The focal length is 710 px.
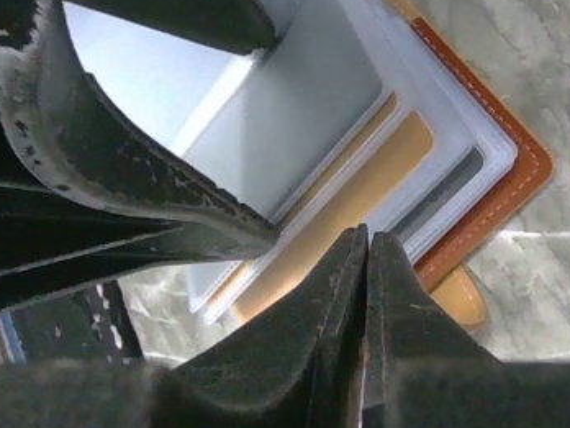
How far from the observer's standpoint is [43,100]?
84mm

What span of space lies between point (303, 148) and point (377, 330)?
0.366 feet

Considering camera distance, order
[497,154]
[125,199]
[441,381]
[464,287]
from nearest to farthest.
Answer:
1. [441,381]
2. [125,199]
3. [497,154]
4. [464,287]

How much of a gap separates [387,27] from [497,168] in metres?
0.05

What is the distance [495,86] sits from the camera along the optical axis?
7.32 inches

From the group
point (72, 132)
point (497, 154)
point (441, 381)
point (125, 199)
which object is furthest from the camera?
point (497, 154)

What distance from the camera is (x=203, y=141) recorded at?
0.23 meters

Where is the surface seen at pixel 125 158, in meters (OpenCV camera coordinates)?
(-0.026, -0.010, 0.125)

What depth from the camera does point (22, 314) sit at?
1.058 ft

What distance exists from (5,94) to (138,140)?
5.1 cm

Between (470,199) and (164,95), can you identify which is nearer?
(470,199)

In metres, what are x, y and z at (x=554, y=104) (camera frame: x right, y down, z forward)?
(0.071, -0.029, 0.178)

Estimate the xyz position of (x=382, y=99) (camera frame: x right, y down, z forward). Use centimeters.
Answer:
(2.5, -2.9, 17.9)

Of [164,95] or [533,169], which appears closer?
[533,169]

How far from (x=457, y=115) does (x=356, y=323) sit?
0.09 meters

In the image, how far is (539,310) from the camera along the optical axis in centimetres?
19.0

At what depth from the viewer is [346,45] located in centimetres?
18.8

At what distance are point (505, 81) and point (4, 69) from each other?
14.0 cm

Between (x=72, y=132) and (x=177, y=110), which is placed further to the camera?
(x=177, y=110)

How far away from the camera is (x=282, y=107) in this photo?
0.666 feet

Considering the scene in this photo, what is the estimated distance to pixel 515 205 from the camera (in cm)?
18.7

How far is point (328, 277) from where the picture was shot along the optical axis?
0.373ft

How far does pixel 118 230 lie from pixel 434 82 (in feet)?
0.28
